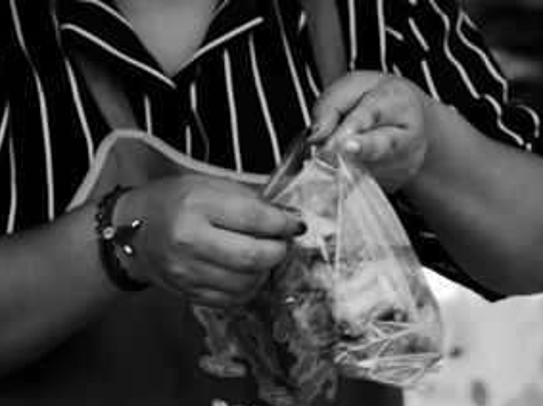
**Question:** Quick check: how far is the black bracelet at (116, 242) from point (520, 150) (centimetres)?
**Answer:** around 39.4 centimetres

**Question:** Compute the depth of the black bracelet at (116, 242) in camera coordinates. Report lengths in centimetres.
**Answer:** around 167.8 centimetres

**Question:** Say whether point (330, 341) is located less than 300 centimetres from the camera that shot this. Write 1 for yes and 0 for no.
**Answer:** 1

